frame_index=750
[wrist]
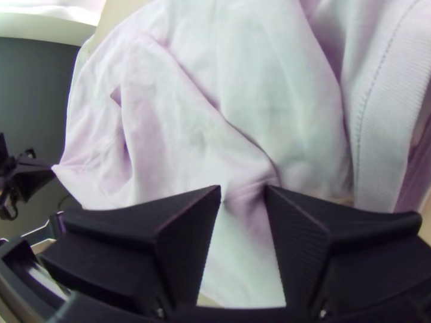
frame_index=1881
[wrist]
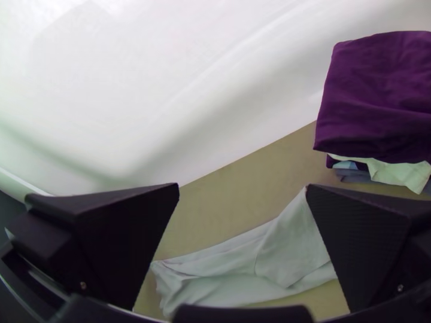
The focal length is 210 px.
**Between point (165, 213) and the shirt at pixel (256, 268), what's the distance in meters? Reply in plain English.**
0.403 m or so.

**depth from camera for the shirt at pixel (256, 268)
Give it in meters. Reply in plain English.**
0.414 m from the camera.

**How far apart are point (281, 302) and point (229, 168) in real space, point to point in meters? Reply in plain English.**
Best guess: 0.377 m.

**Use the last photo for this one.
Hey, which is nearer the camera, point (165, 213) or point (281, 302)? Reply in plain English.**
Going with point (165, 213).

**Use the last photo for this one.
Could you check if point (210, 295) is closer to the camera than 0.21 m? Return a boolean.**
false

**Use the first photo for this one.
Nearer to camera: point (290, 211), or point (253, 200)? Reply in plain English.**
I'd say point (290, 211).

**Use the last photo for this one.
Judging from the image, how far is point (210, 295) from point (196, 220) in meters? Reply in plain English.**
The distance is about 0.227 m.

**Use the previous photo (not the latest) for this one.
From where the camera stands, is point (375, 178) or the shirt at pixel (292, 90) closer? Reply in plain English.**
The closer one is point (375, 178).

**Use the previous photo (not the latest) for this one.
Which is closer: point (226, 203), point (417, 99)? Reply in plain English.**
Pretty sure it's point (417, 99).

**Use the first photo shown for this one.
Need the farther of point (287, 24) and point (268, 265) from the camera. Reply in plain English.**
Point (268, 265) is farther.

